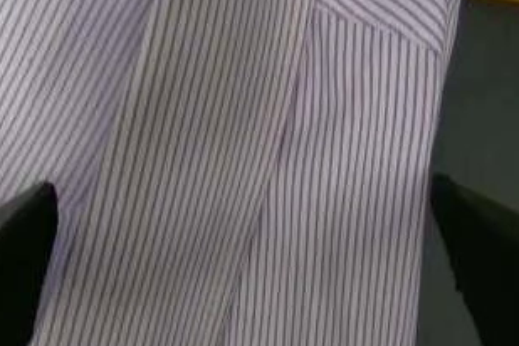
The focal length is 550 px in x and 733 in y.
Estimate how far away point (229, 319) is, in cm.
16.4
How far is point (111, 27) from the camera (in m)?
0.148
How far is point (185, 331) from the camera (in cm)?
15.7
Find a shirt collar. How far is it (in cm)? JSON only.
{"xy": [128, 338], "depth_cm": 15.1}
